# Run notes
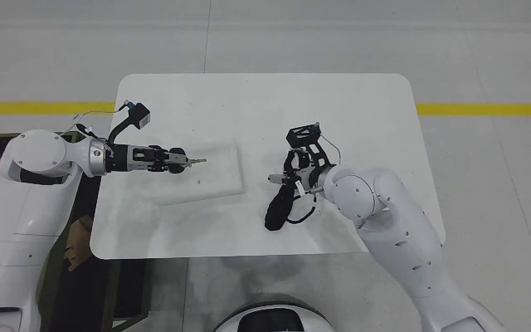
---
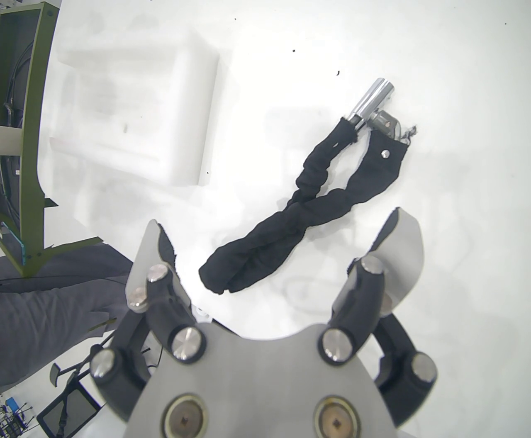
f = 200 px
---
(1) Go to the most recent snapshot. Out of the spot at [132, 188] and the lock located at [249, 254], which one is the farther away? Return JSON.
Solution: {"answer": "spot at [132, 188]"}
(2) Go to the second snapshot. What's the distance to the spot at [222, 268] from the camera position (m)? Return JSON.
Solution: {"answer_m": 0.208}
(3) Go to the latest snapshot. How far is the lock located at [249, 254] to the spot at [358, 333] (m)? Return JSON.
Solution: {"answer_m": 0.156}
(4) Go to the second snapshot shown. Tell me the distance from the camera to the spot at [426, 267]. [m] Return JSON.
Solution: {"answer_m": 0.183}
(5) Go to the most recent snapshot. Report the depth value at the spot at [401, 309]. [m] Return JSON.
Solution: {"answer_m": 0.196}
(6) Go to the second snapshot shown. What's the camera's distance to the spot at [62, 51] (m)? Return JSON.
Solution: {"answer_m": 0.241}
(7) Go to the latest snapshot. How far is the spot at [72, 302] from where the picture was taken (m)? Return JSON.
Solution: {"answer_m": 0.672}
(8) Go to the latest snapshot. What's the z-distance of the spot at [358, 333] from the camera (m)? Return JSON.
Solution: {"answer_m": 0.062}
